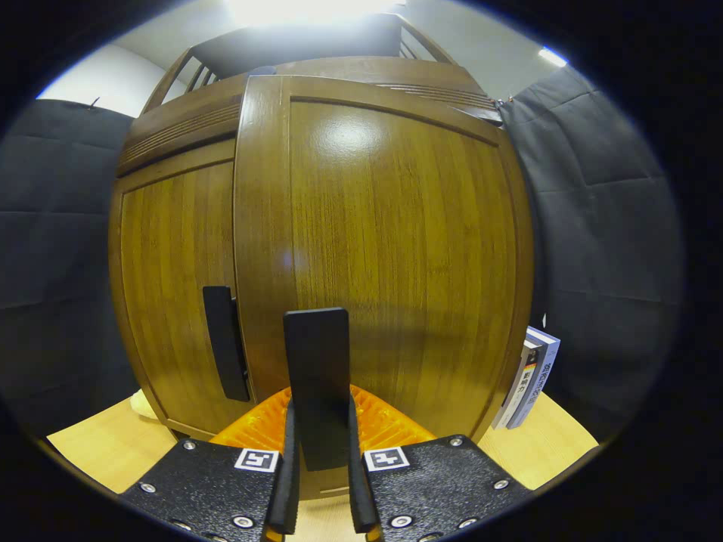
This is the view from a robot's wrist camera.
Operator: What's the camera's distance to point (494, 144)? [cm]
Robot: 18.6 cm from the camera.
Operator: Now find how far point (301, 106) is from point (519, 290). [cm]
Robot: Looks like 26.5 cm.
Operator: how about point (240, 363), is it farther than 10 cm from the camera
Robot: Yep.
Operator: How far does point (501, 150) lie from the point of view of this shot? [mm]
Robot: It's 189 mm away.
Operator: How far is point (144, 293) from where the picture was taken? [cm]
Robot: It's roughly 22.6 cm from the lens.
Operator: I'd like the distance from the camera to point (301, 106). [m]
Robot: Its depth is about 0.143 m.
